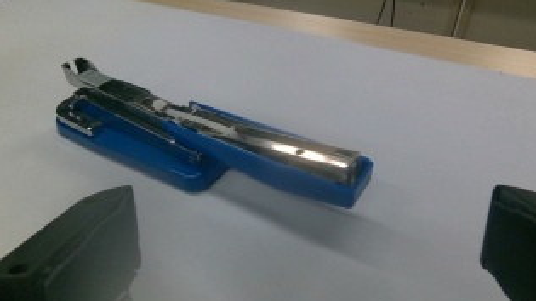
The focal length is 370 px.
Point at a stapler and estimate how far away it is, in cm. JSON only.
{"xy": [182, 143], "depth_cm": 20.4}
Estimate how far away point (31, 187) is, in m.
0.21
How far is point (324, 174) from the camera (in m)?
0.16
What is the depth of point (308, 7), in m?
1.43
